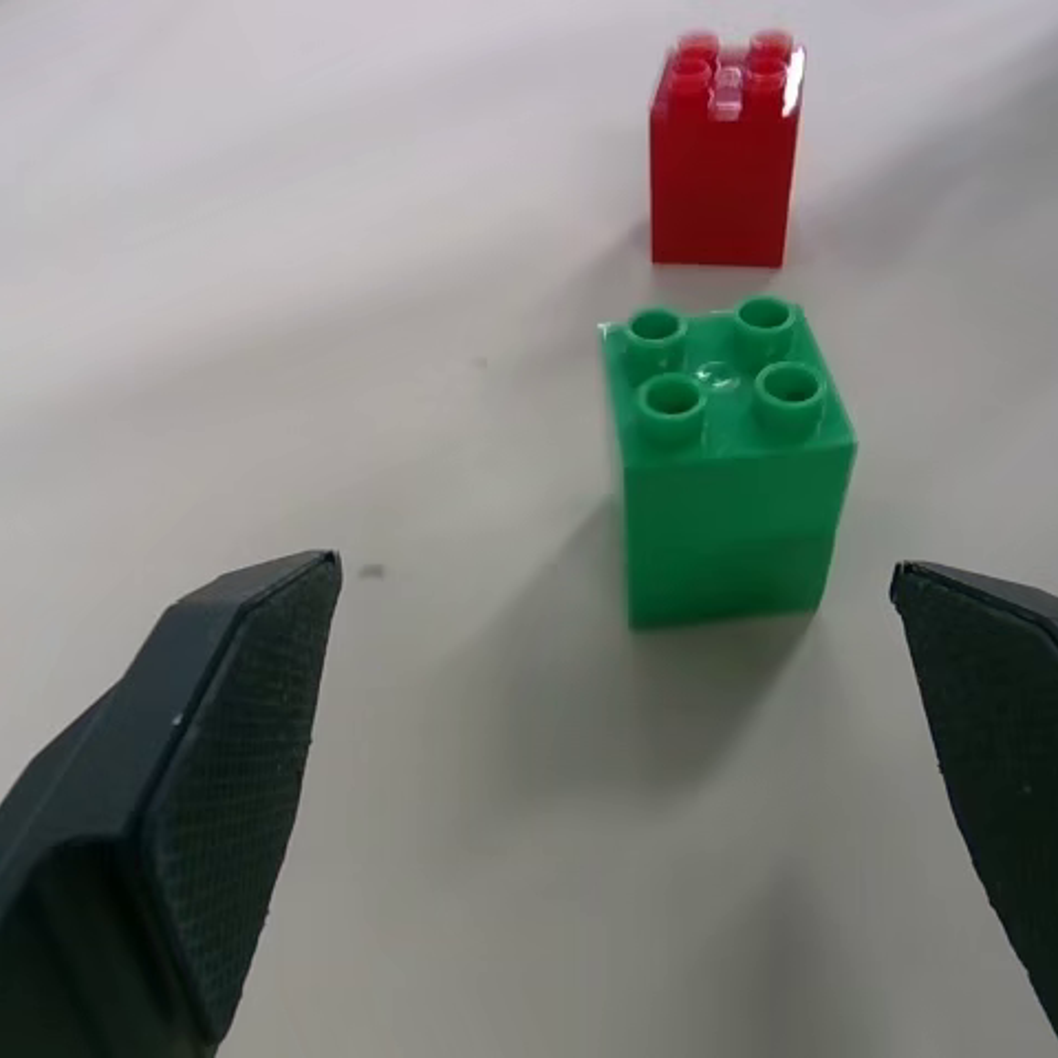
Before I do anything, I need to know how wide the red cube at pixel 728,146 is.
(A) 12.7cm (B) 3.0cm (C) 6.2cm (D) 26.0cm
B
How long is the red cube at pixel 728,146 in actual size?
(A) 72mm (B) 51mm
B
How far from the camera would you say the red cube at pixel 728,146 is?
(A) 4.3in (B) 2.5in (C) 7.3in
C
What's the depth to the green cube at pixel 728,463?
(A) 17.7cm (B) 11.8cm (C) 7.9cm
B
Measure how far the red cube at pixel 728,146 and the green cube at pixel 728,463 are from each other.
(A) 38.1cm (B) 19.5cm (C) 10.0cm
C
